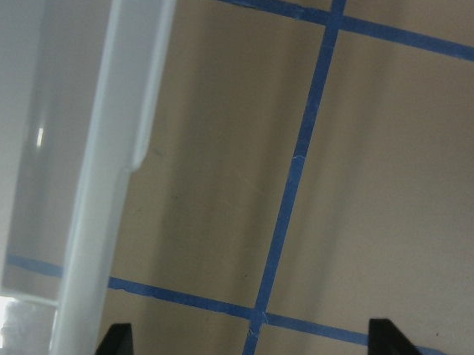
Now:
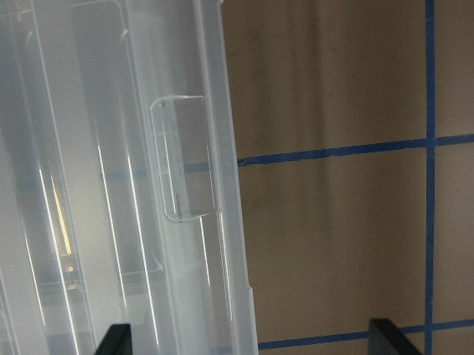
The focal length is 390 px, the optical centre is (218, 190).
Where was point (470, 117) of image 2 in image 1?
[319, 302]
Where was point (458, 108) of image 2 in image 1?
[307, 285]
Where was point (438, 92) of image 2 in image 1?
[285, 256]
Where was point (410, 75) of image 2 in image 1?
[254, 222]
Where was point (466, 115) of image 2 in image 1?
[314, 298]
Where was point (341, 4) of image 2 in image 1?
[184, 98]
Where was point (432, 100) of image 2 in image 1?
[274, 264]
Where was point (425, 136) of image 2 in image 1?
[252, 306]
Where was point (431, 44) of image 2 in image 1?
[293, 192]
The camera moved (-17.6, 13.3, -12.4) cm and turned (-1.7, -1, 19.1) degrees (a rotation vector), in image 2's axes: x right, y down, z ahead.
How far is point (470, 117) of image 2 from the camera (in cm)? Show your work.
Same point in image 1: (319, 302)
Lens distortion: small
With the camera's turn undone = (319, 302) rotated by (1.7, 1, -19.1) degrees = (355, 250)
Shift in y = 250 − 117 = 133 px
Pixels from centre = 250 − 190 = 60 px
Depth = (focal length × move down − pixels from centre × move ahead) ÷ shift = (390 × 13.3 − 60 × (-12.4)) ÷ 133 = (5187 − (-744)) ÷ 133 = 5931 ÷ 133 = 44.6 cm
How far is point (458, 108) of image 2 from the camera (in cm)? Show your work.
Same point in image 1: (307, 285)
Lens distortion: small
With the camera's turn undone = (307, 285) rotated by (1.7, 1, -19.1) degrees = (338, 238)
Shift in y = 238 − 108 = 130 px
Pixels from centre = 238 − 190 = 48 px
Depth = (focal length × move down − pixels from centre × move ahead) ÷ shift = (390 × 13.3 − 48 × (-12.4)) ÷ 130 = (5187 − (-595.2)) ÷ 130 = 5782.2 ÷ 130 = 44.5 cm
